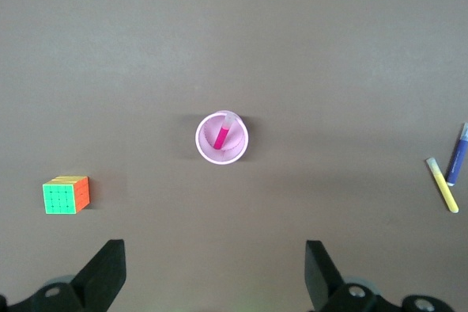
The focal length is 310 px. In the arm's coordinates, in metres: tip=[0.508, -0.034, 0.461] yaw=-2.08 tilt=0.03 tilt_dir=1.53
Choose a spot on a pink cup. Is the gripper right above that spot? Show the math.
Pink cup: at (227, 154)
Going straight down, the gripper lands at: (234, 158)
Gap right in the picture ≈ -0.016 m
Gap up in the picture ≈ 0.002 m
Picture right, in the arm's axes = (cos(yaw), sin(yaw)) = (cos(-2.08), sin(-2.08)) = (-0.487, -0.873)
Picture up, in the arm's axes = (-sin(yaw), cos(yaw)) = (0.873, -0.487)
Move = gap right · picture right + gap up · picture up = -0.016 · (-0.487, -0.873) + 0.002 · (0.873, -0.487) = (0.010, 0.013) m
New position = tip + move = (0.508, -0.034) + (0.010, 0.013) = (0.518, -0.021) m
Length of the move = √(0.010² + 0.013²) = 0.016 m
Lined up (within 0.02 m)? 0.016 < 0.02, so yes
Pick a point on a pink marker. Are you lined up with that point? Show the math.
Pink marker: at (230, 118)
Going straight down, the gripper lands at: (234, 158)
Gap right in the picture ≈ -0.007 m
Gap up in the picture ≈ 0.068 m
Picture right, in the arm's axes = (cos(yaw), sin(yaw)) = (cos(-2.08), sin(-2.08)) = (-0.487, -0.873)
Picture up, in the arm's axes = (-sin(yaw), cos(yaw)) = (0.873, -0.487)
Move = gap right · picture right + gap up · picture up = -0.007 · (-0.487, -0.873) + 0.068 · (0.873, -0.487) = (0.063, -0.027) m
New position = tip + move = (0.508, -0.034) + (0.063, -0.027) = (0.571, -0.061) m
Length of the move = √(0.063² + (-0.027)²) = 0.069 m
Lined up (within 0.02 m)? 0.069 ≥ 0.02, so no
